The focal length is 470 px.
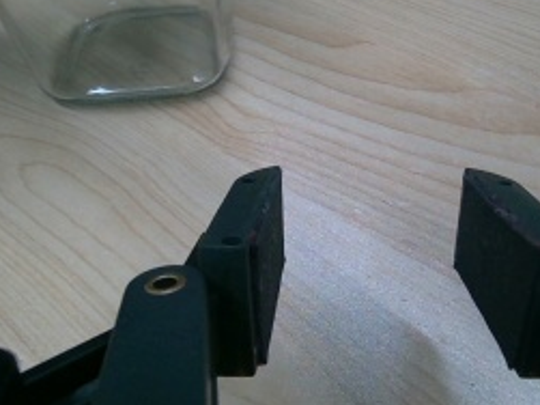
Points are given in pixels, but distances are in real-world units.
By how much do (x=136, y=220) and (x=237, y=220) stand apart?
0.075 m

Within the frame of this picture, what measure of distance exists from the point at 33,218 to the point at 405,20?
169 millimetres

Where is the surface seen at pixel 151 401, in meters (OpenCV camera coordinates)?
(-0.012, 0.021, 0.053)

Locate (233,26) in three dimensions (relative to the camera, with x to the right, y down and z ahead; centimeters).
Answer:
(-1.6, -7.9, 21.1)

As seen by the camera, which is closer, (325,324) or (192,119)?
(325,324)

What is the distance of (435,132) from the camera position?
6.34 inches

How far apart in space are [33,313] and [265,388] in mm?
66

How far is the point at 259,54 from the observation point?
0.643 feet

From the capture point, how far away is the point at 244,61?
0.638 ft

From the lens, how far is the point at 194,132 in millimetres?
170

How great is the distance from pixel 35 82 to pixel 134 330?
0.537ft

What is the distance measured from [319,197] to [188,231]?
0.136 feet

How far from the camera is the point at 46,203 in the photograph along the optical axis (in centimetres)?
15.6

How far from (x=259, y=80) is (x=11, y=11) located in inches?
3.27

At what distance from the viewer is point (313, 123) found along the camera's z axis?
0.168m

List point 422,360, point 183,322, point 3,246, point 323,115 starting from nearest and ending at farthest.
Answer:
1. point 183,322
2. point 422,360
3. point 3,246
4. point 323,115

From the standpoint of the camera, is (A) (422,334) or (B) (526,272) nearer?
(B) (526,272)

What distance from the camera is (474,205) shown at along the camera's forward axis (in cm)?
8.9

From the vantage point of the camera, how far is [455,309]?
0.121 metres

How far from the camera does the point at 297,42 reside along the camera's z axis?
20.0 centimetres

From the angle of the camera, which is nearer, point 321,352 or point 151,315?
point 151,315

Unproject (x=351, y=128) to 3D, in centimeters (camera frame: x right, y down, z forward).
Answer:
(3.0, -2.7, 16.6)

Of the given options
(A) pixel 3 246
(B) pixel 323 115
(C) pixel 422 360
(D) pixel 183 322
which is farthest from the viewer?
(B) pixel 323 115
